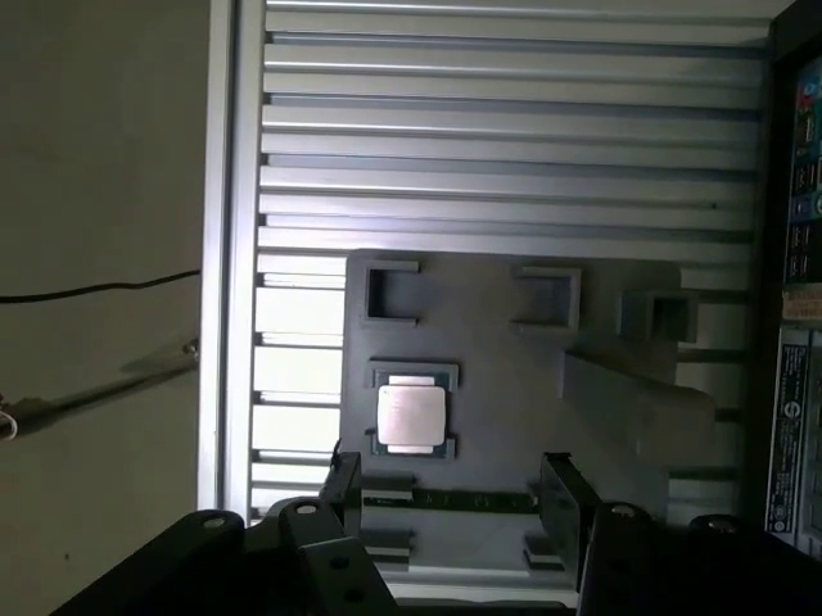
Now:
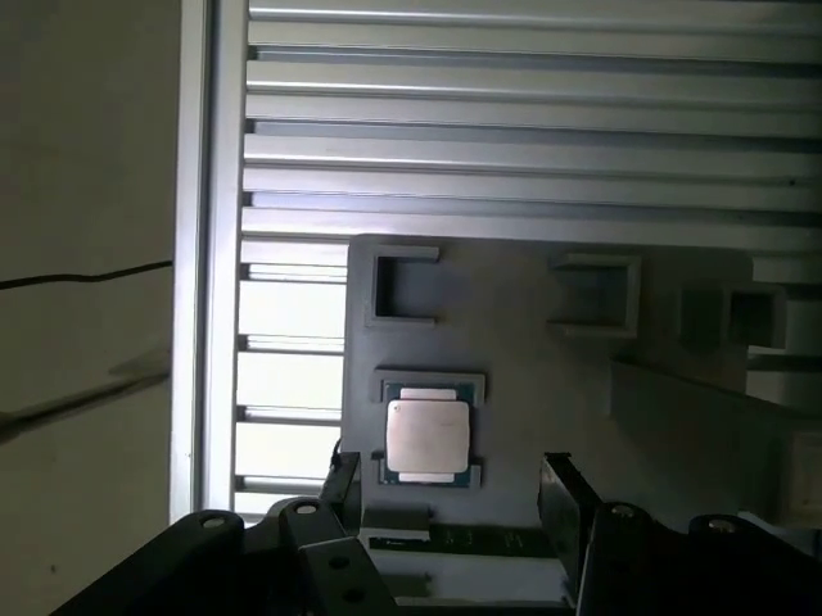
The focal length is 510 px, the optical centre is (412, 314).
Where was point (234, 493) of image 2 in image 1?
[251, 464]
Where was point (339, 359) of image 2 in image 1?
[339, 353]
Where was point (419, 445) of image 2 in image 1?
[404, 423]
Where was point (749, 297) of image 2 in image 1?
[670, 301]
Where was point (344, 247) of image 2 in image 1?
[344, 259]
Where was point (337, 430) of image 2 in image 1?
[337, 412]
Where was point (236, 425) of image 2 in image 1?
[253, 407]
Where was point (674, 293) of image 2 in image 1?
[616, 297]
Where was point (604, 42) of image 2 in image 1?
[558, 90]
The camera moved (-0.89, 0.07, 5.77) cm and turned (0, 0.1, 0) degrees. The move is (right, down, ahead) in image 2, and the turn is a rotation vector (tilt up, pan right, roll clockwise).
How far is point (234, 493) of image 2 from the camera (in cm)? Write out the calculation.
In image 1: (251, 464)
Lens distortion: small
Without the rotation = (251, 464) rotated by (0, -0.1, 0) degrees = (250, 464)
Parallax in y = 464 - 493 = -29 px
Pixels from centre = 464 - 314 = 150 px
Depth = (focal length * move down - pixels from centre * move ahead) / parallax = (510 * 0.07 - 150 * 5.77) / (-29) = (35.7 - 865.5) / (-29) = -829.8 / (-29) = 28.6 cm
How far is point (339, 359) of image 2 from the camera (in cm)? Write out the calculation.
In image 1: (339, 353)
Lens distortion: small
Without the rotation = (339, 353) rotated by (0, -0.1, 0) degrees = (338, 353)
Parallax in y = 353 - 359 = -6 px, too small to triangulate
Depth ≈ 28.0 cm
